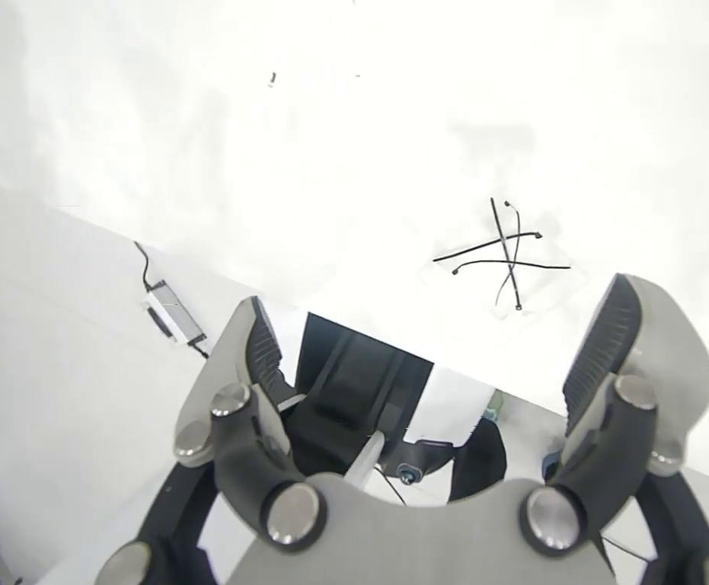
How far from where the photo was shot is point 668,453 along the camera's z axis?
6.3cm

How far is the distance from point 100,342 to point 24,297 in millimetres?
447

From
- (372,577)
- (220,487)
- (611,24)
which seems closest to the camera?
(372,577)

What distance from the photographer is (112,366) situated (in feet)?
6.504

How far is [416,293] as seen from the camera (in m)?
0.315

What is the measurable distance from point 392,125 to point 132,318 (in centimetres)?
178.3

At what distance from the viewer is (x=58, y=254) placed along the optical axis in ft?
5.823

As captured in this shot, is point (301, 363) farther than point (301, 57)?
Yes

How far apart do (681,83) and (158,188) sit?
0.466 m

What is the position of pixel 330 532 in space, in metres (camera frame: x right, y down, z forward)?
(-0.003, 0.040, 0.060)

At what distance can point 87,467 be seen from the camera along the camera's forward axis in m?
2.601

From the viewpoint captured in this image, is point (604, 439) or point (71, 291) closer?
point (604, 439)

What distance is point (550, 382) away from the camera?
28.7 cm

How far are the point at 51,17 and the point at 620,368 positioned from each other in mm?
531

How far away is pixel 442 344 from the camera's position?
0.324 metres

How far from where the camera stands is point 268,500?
0.229 ft

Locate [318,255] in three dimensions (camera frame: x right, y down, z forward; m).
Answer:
(-0.031, -0.037, 0.348)

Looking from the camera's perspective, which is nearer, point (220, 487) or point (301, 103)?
point (220, 487)

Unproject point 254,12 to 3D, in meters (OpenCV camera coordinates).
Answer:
(-0.075, -0.221, 0.279)

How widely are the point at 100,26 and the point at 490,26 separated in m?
0.350

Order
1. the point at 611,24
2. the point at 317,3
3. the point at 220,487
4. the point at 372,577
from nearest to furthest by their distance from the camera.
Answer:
the point at 372,577, the point at 220,487, the point at 611,24, the point at 317,3

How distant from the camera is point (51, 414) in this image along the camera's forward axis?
2.476m

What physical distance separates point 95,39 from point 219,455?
17.16 inches
